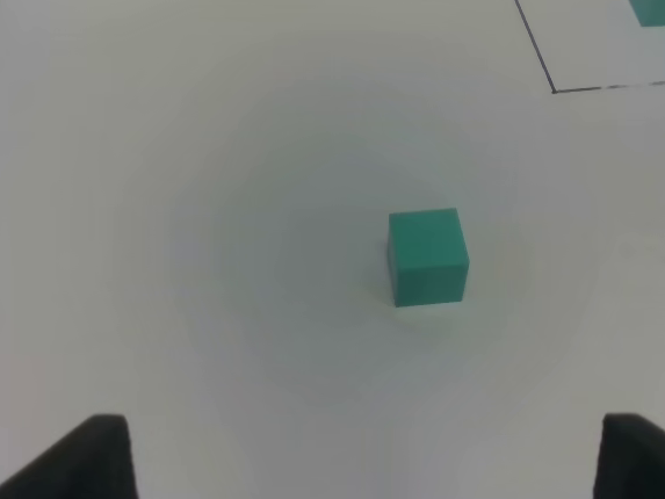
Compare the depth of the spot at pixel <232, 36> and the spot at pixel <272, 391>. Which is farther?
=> the spot at pixel <232, 36>
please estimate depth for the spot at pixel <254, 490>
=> about 36.1 centimeters
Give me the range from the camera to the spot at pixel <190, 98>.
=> about 53.6 centimeters
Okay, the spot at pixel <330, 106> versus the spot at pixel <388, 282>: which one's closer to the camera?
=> the spot at pixel <388, 282>
